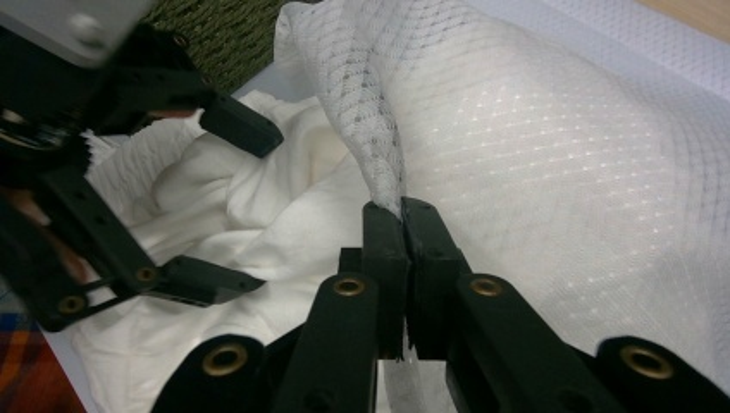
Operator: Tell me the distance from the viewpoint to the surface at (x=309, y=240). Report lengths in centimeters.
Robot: 19.9
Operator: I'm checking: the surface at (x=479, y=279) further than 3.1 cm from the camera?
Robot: yes
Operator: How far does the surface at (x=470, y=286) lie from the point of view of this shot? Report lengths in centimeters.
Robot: 7.2
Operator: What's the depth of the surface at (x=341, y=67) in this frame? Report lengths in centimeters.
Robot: 11.8
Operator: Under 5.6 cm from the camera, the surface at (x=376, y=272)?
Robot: no
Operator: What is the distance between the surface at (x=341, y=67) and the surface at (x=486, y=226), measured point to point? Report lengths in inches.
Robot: 4.0
